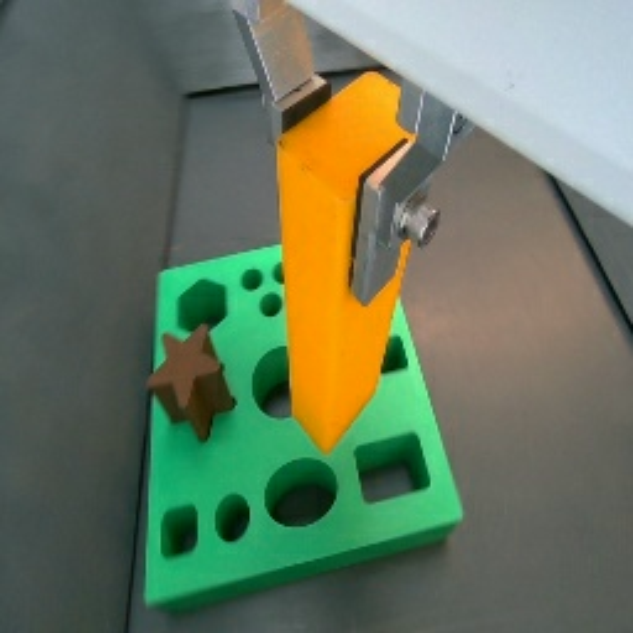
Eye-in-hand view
If I'm looking through this camera, how far away is pixel column 283, row 565? Tell me briefly.
Around 27.1 centimeters.
If I'm looking through this camera, how far away is pixel column 55, row 508? Tell me briefly.
Around 29.1 centimeters.
If I'm looking through this camera, how far away is pixel column 483, row 446? Tell me briefly.
Around 35.1 centimeters.
If I'm looking through this camera, how far away is pixel column 379, row 186? Tell me briefly.
Around 10.7 centimeters.
If I'm looking through this camera, how far away is pixel column 92, row 508? Tell me briefly.
Around 31.1 centimeters.
If I'm looking through this camera, how far away is pixel column 184, row 110? Tell me briefly.
Around 60.6 centimeters.
What is the distance between the camera and pixel column 55, row 406? Answer in a sentence.
I'd say 31.6 centimeters.
